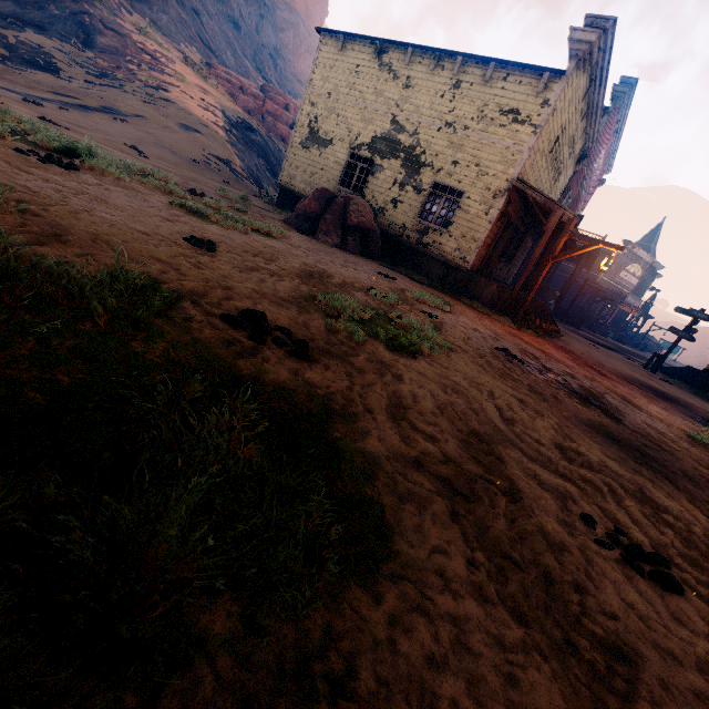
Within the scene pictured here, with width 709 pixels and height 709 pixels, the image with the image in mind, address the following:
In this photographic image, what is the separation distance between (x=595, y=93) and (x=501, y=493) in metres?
17.5

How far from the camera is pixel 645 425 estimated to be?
588 cm

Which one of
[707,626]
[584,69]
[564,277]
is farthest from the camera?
[564,277]

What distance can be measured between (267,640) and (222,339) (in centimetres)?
190

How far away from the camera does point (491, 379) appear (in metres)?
4.66

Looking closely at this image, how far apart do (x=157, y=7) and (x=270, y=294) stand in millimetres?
47739

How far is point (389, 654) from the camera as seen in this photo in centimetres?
113

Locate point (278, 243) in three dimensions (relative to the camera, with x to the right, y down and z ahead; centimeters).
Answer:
(-170, -250, 795)

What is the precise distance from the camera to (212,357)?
7.34 feet

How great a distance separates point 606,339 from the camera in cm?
3003

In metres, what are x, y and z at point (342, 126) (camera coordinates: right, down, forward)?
(-0.48, -9.43, 14.69)

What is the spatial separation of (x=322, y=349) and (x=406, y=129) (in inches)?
524

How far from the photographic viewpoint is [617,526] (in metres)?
2.37

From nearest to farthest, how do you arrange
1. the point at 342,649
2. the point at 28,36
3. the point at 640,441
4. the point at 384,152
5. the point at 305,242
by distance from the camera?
the point at 342,649 → the point at 640,441 → the point at 305,242 → the point at 384,152 → the point at 28,36

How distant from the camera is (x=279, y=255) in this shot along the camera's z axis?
22.0 feet

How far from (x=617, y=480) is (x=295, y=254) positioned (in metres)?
6.51

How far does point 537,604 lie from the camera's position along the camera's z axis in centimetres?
156

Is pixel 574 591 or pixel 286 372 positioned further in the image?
pixel 286 372

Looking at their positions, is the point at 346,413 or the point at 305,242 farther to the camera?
the point at 305,242

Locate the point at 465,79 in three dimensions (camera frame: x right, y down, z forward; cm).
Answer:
(379, -937, 1207)

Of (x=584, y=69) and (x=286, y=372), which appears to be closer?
(x=286, y=372)

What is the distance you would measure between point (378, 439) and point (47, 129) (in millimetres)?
11154

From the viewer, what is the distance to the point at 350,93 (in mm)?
14320
